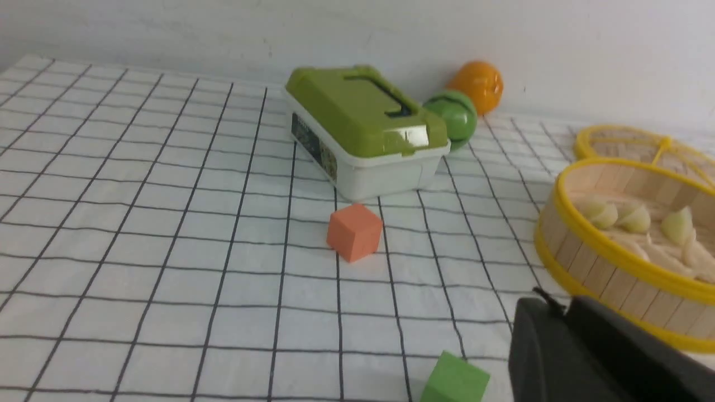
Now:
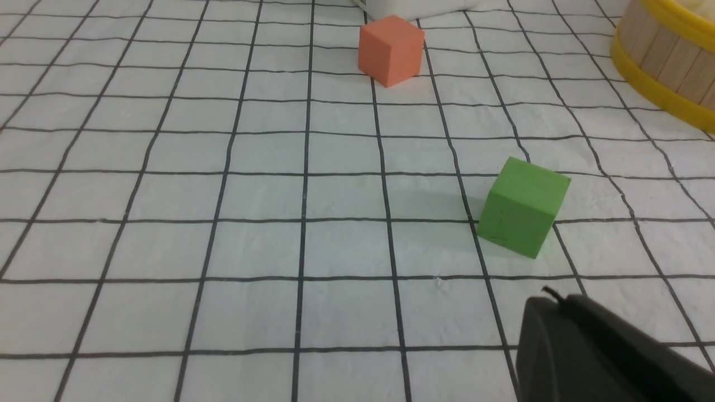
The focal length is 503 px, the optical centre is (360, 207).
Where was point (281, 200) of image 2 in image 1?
[251, 378]
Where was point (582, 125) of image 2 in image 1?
[506, 311]
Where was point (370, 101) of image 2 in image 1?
[334, 277]
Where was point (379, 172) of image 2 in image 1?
[337, 350]
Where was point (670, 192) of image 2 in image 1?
hidden
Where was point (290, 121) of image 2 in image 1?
[265, 295]
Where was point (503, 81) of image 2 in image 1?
[444, 262]
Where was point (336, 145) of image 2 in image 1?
[302, 321]
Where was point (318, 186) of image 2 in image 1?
[284, 363]
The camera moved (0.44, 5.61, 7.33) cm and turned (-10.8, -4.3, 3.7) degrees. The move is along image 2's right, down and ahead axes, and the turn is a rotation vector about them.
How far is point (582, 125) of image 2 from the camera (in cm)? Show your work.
Match in image 1: (506, 311)
Lens distortion: small
Without the rotation = (506, 311) rotated by (10.8, 4.3, -3.7) degrees = (548, 205)
Disparity in y = 205 - 125 = 80 px
Pixels from centre = 205 - 207 = -2 px
Depth = (focal length * move down - pixels from centre * move ahead) / disparity = (503 * 5.61 - (-2) * 7.33) / 80 = (2821.83 - (-14.66)) / 80 = 2836.49 / 80 = 35.5 cm
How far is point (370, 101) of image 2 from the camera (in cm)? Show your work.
Match in image 1: (334, 277)
Lens distortion: small
Without the rotation = (334, 277) rotated by (10.8, 4.3, -3.7) degrees = (373, 182)
Disparity in y = 182 - 101 = 81 px
Pixels from centre = 182 - 207 = -25 px
Depth = (focal length * move down - pixels from centre * move ahead) / disparity = (503 * 5.61 - (-25) * 7.33) / 81 = (2821.83 - (-183.25)) / 81 = 3005.08 / 81 = 37.1 cm
